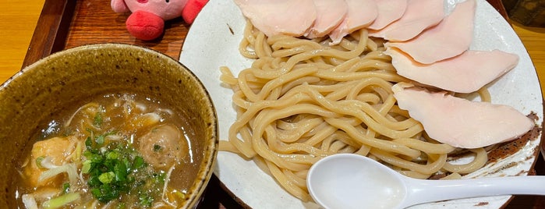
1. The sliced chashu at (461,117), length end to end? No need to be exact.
Estimated 90mm.
